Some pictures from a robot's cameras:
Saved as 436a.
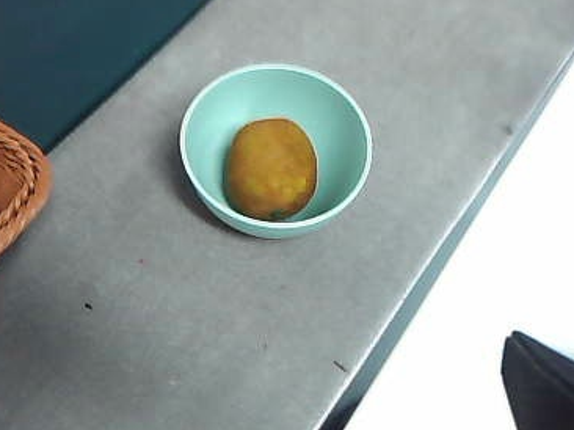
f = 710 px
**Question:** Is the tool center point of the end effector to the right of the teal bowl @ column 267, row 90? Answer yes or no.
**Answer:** No

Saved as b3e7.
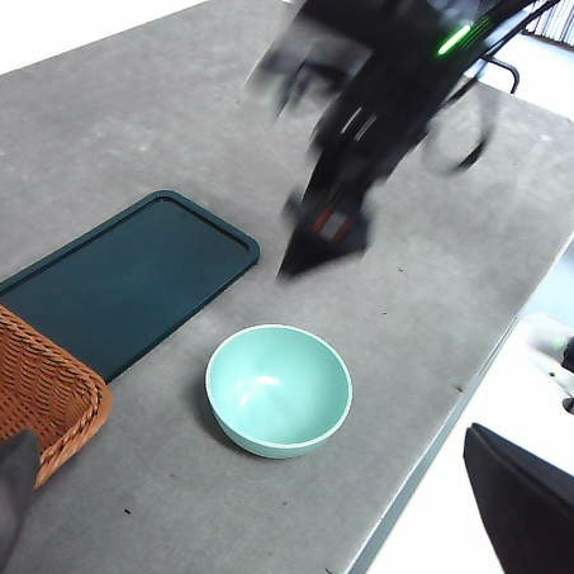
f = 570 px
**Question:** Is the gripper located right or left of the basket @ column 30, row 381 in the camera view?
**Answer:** right

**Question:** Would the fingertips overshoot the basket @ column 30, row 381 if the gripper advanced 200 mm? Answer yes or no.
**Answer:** No

